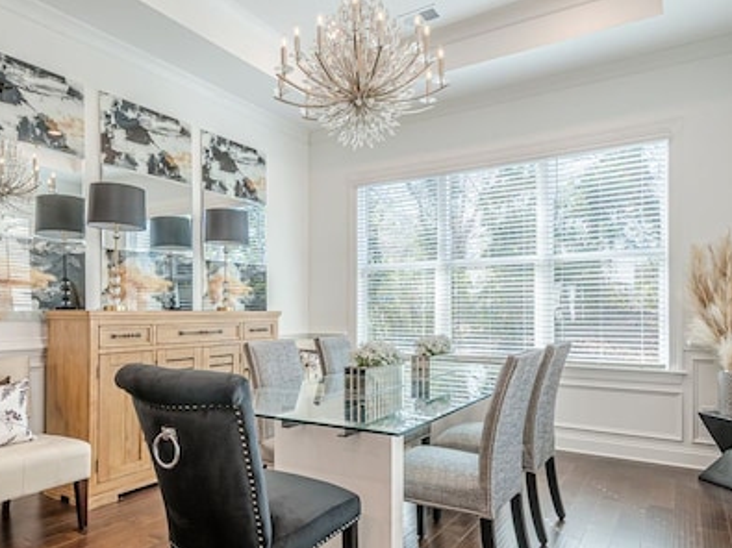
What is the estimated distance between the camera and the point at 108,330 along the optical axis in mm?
3214

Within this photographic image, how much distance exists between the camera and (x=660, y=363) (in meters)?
4.05

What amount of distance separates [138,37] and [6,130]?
3.72 ft

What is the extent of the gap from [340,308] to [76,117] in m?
2.94

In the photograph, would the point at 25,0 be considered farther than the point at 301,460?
Yes

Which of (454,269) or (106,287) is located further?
(454,269)

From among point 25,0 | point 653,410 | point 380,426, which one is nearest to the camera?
point 380,426

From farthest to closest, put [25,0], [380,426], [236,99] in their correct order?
[236,99] → [25,0] → [380,426]

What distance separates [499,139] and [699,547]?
11.4 ft

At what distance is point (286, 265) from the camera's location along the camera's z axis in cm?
557

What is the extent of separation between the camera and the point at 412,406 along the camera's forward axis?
233cm

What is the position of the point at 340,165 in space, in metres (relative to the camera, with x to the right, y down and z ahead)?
(-0.28, -1.12, 5.73)

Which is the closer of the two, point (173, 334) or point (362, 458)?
point (362, 458)

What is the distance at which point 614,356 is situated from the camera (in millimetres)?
4223

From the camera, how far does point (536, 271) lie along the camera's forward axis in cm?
460

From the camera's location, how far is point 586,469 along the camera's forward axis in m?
3.82

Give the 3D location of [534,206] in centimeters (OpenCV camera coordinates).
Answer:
(144, -56, 466)

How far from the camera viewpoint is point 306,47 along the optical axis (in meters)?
4.60

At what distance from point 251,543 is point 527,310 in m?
3.60

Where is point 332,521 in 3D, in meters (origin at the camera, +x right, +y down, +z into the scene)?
(-0.11, 0.85, 1.75)

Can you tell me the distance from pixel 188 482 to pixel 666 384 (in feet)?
12.3

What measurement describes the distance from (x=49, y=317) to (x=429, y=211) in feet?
10.9

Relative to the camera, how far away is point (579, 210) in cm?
446
